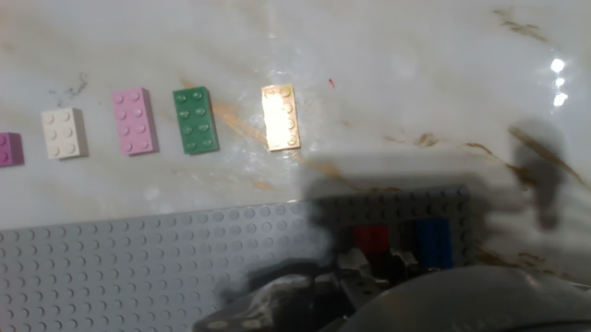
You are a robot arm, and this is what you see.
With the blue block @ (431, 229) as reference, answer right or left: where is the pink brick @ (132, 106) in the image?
left
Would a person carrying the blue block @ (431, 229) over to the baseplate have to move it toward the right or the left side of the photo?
left
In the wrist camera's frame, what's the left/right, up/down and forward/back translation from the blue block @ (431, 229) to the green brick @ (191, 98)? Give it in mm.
left 120, up 65 and forward 1
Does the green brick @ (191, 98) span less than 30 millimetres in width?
yes
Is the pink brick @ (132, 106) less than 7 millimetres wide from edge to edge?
no
